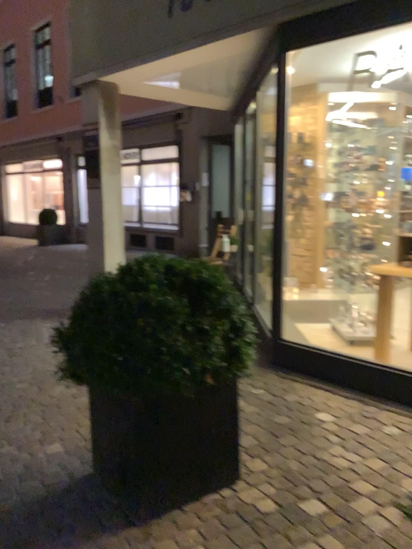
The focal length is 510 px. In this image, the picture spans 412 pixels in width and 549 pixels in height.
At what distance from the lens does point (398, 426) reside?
108 inches

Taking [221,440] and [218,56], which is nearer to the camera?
[221,440]

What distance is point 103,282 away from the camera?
2.05 meters

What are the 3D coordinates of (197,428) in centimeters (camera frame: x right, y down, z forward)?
(-3, 64, 211)

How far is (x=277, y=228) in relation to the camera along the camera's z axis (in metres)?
3.57

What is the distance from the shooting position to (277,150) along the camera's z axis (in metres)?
3.56

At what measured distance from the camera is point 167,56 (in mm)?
4166

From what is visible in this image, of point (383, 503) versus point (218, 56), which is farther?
point (218, 56)

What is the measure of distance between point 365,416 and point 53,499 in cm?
170

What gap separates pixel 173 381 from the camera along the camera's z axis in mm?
1839

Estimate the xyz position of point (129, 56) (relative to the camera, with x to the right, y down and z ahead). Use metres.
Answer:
(-0.69, -1.97, 4.53)

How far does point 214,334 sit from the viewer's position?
1941 millimetres

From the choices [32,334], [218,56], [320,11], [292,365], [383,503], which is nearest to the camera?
[383,503]

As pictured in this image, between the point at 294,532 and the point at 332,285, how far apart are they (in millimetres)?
2820

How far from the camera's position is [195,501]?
2119mm

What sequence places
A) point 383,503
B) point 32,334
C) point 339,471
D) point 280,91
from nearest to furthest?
point 383,503 < point 339,471 < point 280,91 < point 32,334

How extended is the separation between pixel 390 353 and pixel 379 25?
220 cm

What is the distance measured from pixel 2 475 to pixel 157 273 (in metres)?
1.24

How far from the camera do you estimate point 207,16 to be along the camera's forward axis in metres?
3.77

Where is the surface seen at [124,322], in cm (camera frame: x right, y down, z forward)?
(-30, 18, 188)

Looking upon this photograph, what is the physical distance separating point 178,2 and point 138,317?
10.0ft

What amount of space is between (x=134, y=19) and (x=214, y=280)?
3.26 meters

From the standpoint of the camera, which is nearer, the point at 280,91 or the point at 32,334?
the point at 280,91
